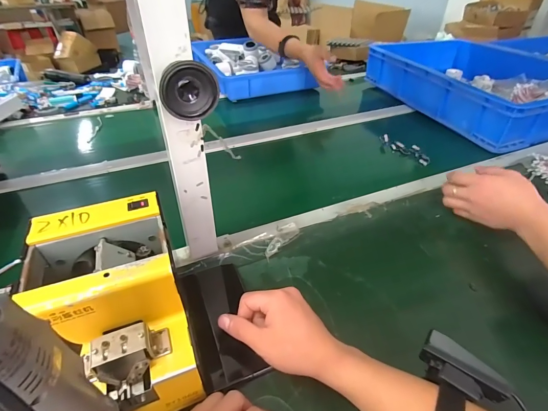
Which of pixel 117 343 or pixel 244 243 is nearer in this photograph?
pixel 117 343

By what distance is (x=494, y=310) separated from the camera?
0.404 metres

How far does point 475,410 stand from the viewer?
0.854 ft

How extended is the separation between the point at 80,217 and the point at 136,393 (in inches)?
6.95

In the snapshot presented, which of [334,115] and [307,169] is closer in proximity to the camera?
[334,115]

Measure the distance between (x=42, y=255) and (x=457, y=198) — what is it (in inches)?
22.43

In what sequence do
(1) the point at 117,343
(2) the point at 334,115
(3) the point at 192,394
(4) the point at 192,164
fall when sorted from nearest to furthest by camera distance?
1. (1) the point at 117,343
2. (3) the point at 192,394
3. (4) the point at 192,164
4. (2) the point at 334,115

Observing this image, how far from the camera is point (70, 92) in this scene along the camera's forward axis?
1019 millimetres

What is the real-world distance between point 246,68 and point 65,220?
96.1 cm

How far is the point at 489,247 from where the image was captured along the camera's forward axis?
1.621 feet

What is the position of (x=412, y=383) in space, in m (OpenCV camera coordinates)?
(0.127, 0.163, 0.284)

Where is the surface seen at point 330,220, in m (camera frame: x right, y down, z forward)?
(0.096, 0.025, 0.528)

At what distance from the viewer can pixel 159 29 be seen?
0.922ft

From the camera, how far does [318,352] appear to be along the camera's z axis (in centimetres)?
30.6

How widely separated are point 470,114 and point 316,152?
1.904 feet

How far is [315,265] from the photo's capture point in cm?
46.2

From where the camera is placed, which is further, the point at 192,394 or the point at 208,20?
the point at 208,20

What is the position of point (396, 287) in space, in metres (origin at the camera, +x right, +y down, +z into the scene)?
(0.171, 0.113, 0.432)

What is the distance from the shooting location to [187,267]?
447mm

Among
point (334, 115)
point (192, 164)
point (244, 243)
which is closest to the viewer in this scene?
point (192, 164)

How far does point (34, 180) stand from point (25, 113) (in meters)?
0.361

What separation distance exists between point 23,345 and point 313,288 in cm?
34.2

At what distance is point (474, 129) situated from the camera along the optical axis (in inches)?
29.87
